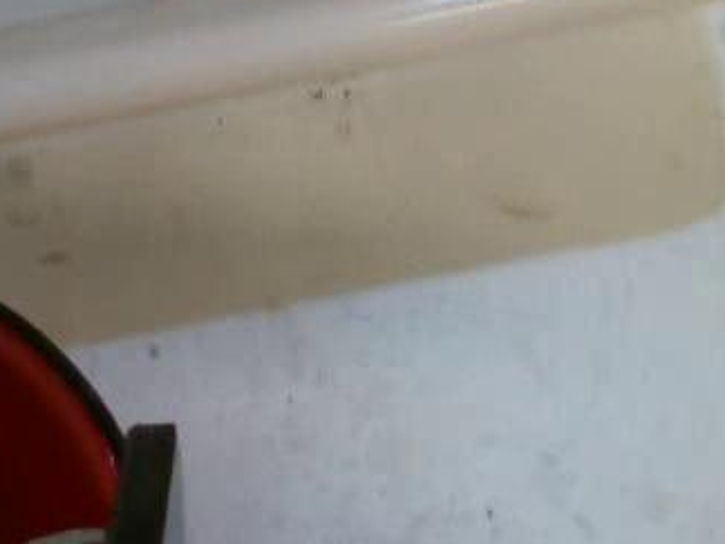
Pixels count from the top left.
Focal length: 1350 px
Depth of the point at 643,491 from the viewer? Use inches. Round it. 13 inches
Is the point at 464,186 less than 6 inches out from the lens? nope
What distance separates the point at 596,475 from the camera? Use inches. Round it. 13 inches
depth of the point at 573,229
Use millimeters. 340 millimeters
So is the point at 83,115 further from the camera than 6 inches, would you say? yep
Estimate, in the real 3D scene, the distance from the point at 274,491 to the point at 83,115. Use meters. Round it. 0.12 meters
